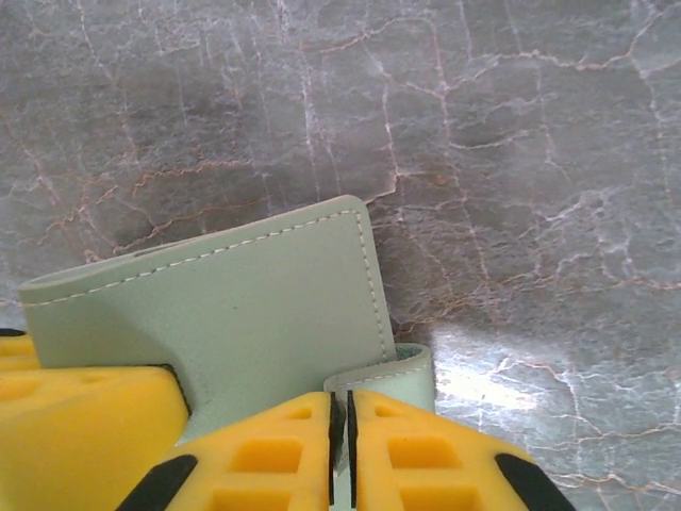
<question>In terms of distance to the camera, which is greater: the surface at (625, 418) or the surface at (109, 219)?
1) the surface at (109, 219) 2) the surface at (625, 418)</question>
<answer>1)</answer>
<question>What distance separates the card holder located at (245, 309) from the camera?
1) 5.9 inches 2) 3.7 inches</question>
<answer>2)</answer>
<question>What's the camera's distance to the surface at (439, 190)?
1) 2.0 inches 2) 4.2 inches</question>
<answer>2)</answer>
<question>camera to the surface at (436, 109) distance pls
1) 7.8 inches 2) 4.1 inches</question>
<answer>2)</answer>
<question>From the camera, how far is the surface at (471, 230)?
1) 6.3 inches 2) 4.3 inches</question>
<answer>2)</answer>
<question>Distance of the surface at (419, 152) from the lens?
1) 2.7 inches 2) 4.2 inches</question>
<answer>2)</answer>
<question>Is it more than 5.5 inches from the camera to the surface at (610, 153)?
1) Yes 2) No</question>
<answer>2)</answer>
<question>If you measured straight from the card holder located at (245, 309) to the surface at (625, 418) with a ruler, what would you get?
1) 4.1 inches 2) 1.9 inches</question>
<answer>1)</answer>
